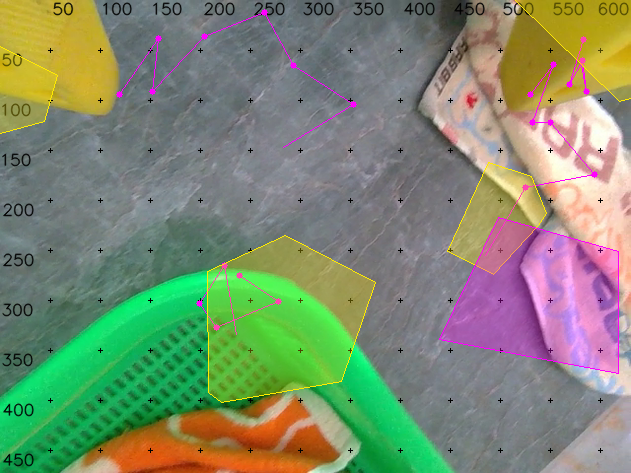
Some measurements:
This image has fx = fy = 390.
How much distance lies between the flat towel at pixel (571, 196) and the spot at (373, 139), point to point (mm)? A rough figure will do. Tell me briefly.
approx 169 millimeters

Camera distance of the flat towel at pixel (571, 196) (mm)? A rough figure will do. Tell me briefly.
298 millimeters, roughly.

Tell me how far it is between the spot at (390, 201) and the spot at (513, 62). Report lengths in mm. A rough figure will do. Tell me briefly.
About 187 millimeters.

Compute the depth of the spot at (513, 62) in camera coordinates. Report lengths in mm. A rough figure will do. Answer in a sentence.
That's 90 millimeters.

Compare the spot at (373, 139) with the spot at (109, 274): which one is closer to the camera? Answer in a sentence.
The spot at (109, 274) is closer.

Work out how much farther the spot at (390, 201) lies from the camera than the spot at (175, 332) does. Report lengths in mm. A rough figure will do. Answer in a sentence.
The spot at (390, 201) is 43 millimeters farther back.

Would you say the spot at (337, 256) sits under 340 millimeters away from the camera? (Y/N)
Y

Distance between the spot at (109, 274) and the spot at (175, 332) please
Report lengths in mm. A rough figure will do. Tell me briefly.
51 millimeters

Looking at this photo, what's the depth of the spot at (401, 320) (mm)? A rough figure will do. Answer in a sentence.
It's roughly 297 millimeters from the lens.

